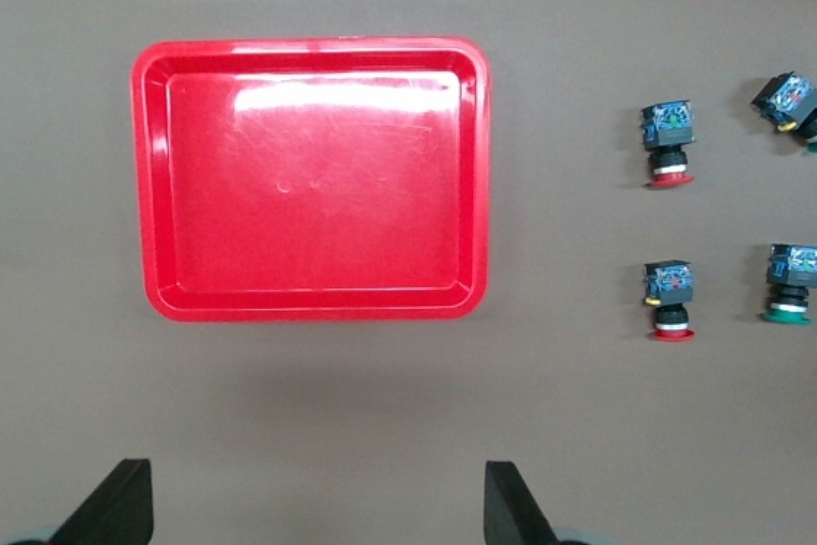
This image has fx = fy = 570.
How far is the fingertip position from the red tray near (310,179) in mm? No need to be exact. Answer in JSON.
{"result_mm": 428}
